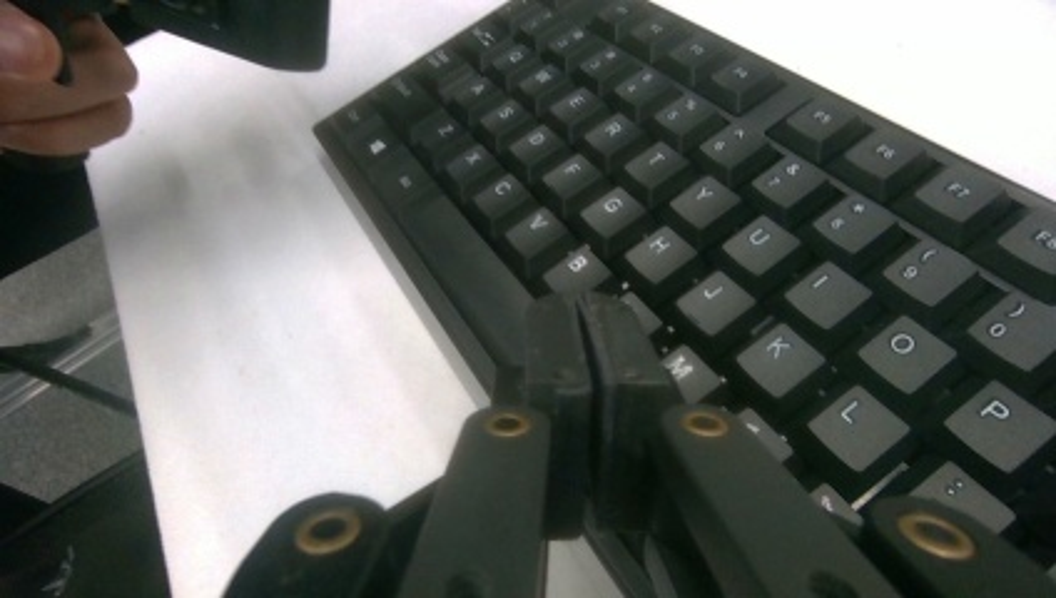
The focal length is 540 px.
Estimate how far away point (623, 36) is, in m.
0.19
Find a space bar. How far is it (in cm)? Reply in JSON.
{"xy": [486, 292], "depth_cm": 14.5}
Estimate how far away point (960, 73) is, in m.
0.17
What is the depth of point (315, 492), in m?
0.14
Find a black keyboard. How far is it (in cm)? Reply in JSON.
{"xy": [591, 155], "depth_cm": 16.3}
